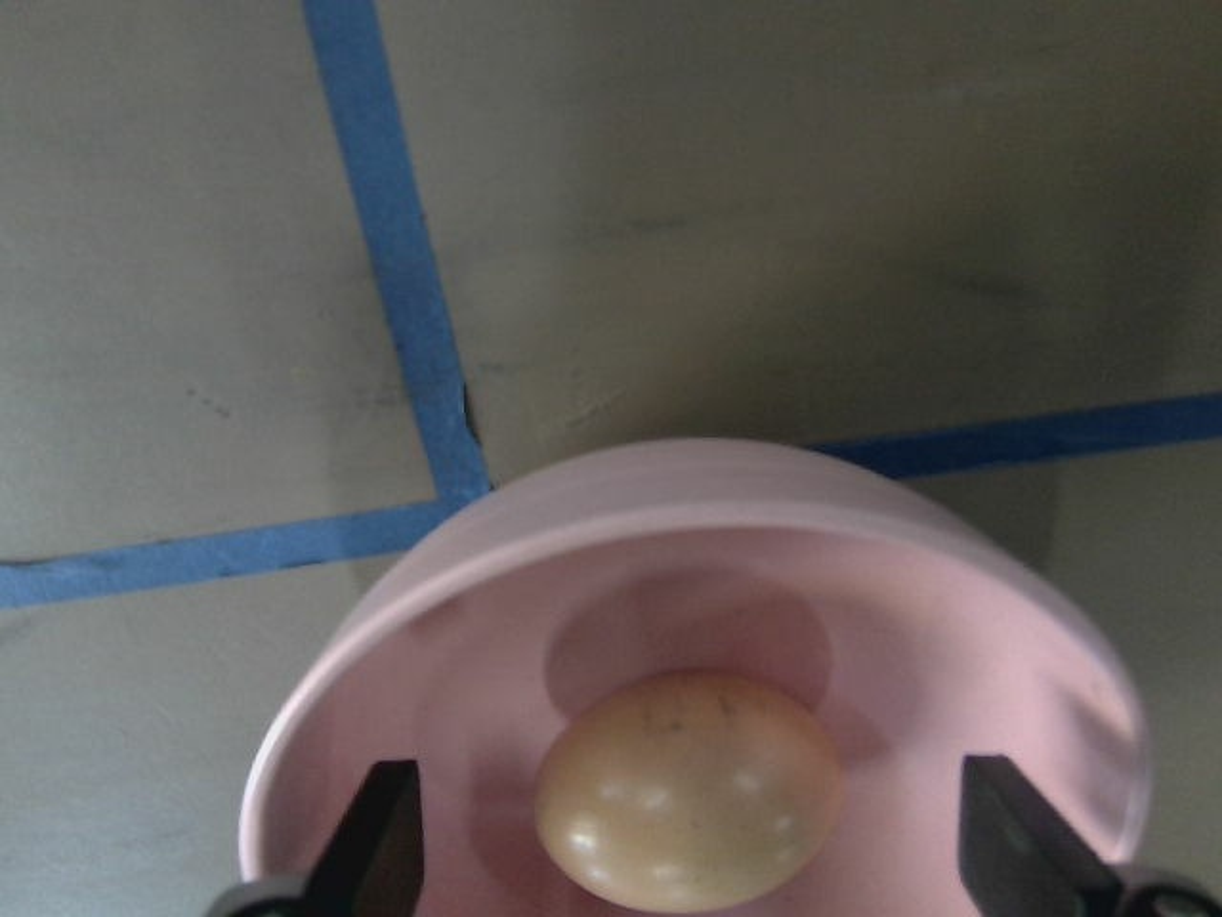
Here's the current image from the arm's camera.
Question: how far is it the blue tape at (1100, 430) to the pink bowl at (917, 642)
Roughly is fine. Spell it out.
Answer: fifty-three millimetres

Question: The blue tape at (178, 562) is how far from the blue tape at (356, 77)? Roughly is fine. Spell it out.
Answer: ninety-six millimetres

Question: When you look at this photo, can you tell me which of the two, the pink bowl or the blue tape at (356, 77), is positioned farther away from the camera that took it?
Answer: the pink bowl

